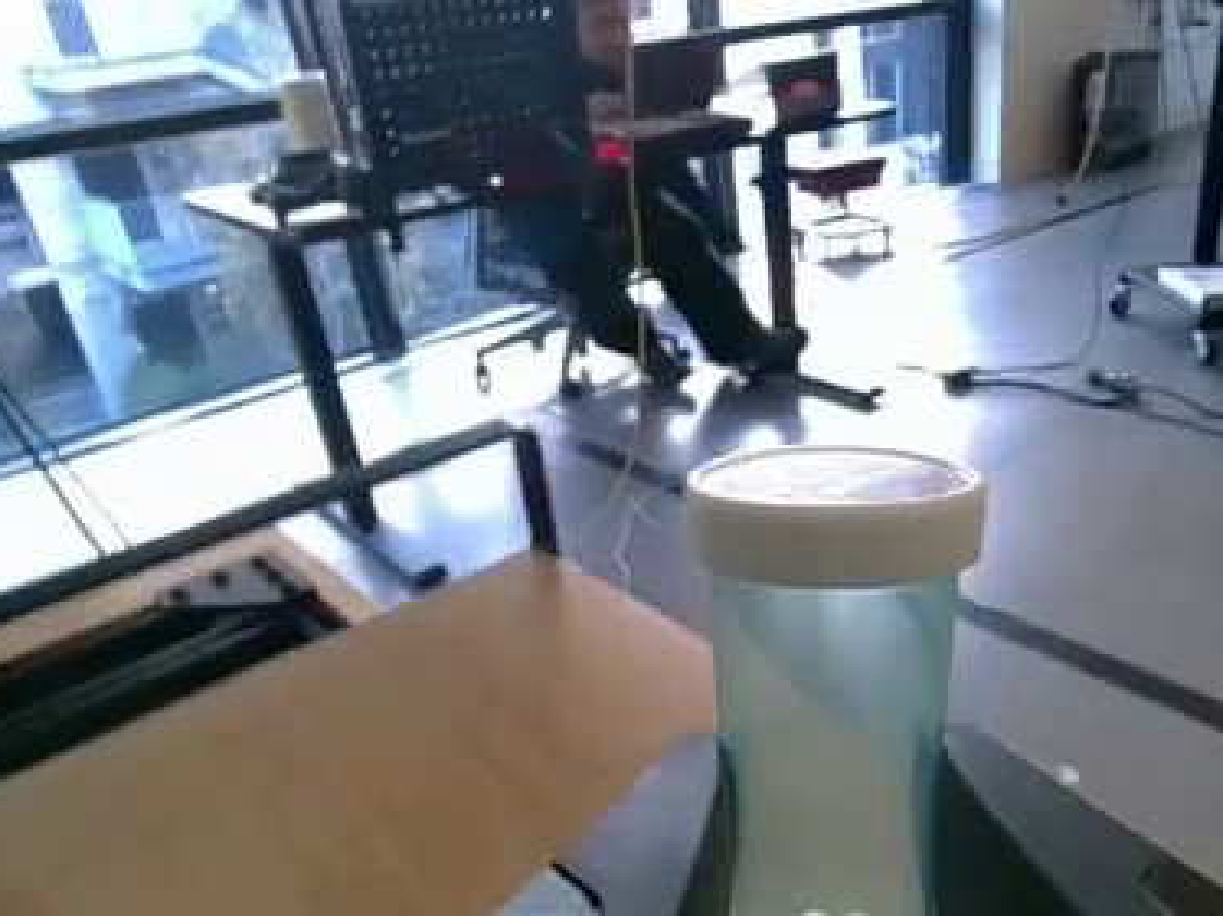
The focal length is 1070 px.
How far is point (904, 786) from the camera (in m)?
0.093
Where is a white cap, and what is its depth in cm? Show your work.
Location: (819, 518)
Edges: (691, 516), (982, 516)
Size in the image = 982 - 691 = 291 px
Physical size ~ 2.3 cm
Distance from the camera = focal length * physical size / size in the image = 1070 * 2.3 / 291 = 8.5 cm
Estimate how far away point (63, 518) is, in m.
2.788
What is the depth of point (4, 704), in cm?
46.7
